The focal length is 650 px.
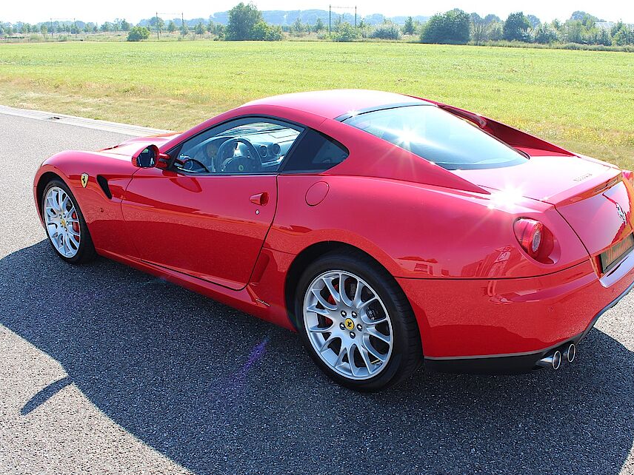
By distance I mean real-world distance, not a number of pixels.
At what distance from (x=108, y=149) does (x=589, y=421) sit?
12.6 feet

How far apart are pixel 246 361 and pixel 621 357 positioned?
2058mm

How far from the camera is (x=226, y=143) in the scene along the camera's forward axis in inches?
154

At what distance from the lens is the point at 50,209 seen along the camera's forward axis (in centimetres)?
502

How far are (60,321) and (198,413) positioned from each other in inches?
57.3

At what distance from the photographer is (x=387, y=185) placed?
3.05m

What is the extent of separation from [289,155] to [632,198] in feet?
6.16

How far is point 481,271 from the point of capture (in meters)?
2.69

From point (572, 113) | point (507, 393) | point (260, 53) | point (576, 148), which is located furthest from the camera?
point (260, 53)

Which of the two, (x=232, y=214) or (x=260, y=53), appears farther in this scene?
(x=260, y=53)

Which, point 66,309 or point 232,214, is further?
point 66,309

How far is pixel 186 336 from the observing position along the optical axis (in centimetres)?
387

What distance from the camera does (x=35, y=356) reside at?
3646 millimetres

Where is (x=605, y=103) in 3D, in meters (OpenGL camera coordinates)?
(9.12, 4.23, -20.16)

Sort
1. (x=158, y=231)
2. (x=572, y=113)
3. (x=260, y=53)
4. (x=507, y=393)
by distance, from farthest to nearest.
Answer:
(x=260, y=53) → (x=572, y=113) → (x=158, y=231) → (x=507, y=393)

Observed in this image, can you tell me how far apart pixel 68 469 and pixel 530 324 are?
201cm

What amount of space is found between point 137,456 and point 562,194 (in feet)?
7.29

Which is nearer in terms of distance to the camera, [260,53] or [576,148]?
[576,148]

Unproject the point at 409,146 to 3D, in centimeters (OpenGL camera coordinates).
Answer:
(47, 47, -330)

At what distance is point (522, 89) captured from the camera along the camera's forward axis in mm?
24833

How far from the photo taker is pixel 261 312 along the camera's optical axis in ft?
11.7

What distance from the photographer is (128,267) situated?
4.98 metres

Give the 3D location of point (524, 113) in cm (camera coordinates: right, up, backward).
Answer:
(542, 325, -1677)
